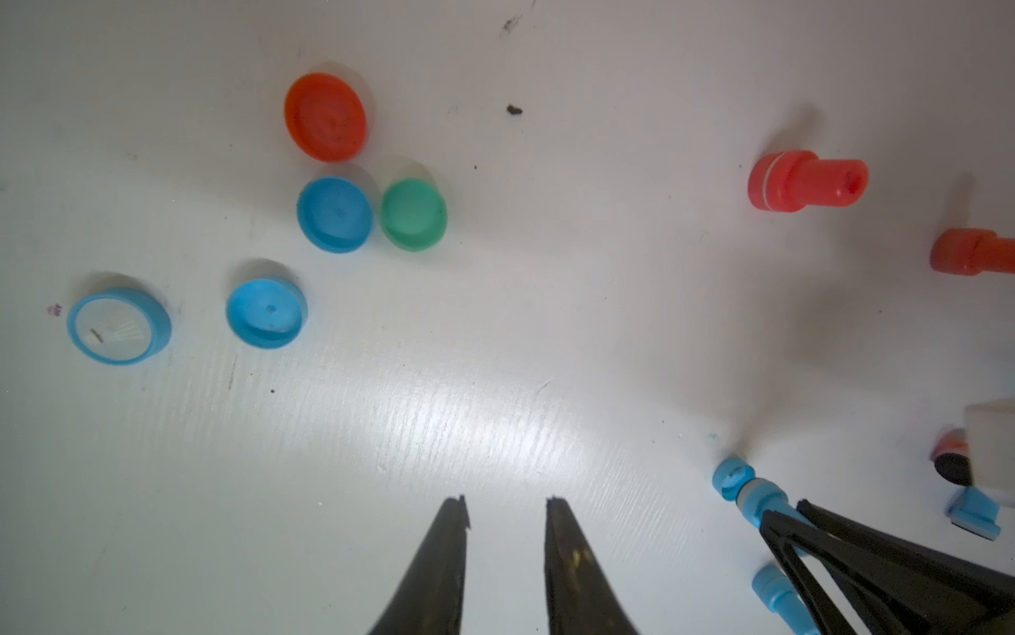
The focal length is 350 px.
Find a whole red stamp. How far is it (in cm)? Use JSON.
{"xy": [804, 182], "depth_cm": 15.7}
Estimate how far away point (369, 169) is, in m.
0.137
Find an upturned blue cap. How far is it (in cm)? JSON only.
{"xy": [119, 326], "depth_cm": 12.8}
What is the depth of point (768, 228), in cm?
18.8
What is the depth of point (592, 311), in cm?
17.7
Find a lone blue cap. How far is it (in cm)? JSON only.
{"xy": [266, 314], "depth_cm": 14.2}
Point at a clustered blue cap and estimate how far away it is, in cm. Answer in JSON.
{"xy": [335, 214], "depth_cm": 13.6}
